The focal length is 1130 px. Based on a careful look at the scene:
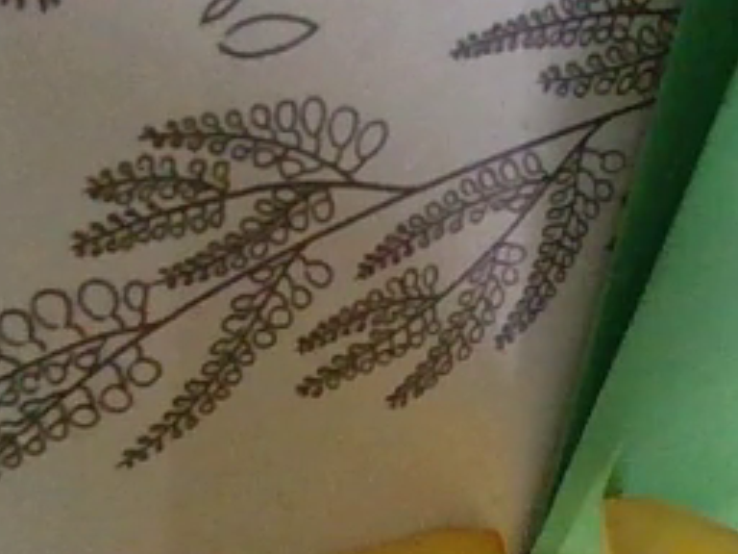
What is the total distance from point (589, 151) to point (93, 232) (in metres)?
0.036

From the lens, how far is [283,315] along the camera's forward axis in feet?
0.255

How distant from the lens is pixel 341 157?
0.075 m

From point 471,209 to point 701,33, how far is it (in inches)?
0.89

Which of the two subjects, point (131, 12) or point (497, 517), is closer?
point (131, 12)

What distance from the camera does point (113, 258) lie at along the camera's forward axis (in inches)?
2.80

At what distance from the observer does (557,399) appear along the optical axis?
0.091 metres

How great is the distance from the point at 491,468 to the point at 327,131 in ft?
0.106

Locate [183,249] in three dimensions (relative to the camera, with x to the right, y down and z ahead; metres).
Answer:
(-0.011, -0.002, 0.073)

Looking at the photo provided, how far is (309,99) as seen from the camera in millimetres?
73

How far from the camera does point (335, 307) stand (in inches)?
3.12

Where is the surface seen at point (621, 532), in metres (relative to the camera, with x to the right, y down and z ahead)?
(0.019, 0.019, 0.084)

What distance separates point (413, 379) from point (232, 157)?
0.075 feet

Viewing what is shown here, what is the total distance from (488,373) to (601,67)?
25 mm

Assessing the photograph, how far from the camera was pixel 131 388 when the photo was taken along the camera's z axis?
0.246 ft

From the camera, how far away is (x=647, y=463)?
3.67 inches

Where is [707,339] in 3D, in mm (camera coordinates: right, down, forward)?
(27, 5, 88)

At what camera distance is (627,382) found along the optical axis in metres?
0.090

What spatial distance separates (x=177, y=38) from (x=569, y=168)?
0.103ft
